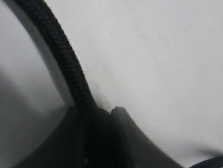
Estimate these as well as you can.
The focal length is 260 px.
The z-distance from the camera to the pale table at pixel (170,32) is 6 inches.
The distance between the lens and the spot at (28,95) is 5 inches.
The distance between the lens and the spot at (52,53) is 5 inches.
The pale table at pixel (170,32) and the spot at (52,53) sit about 3 inches from each other.
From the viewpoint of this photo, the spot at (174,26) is 6 inches away.
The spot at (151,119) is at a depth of 6 inches.
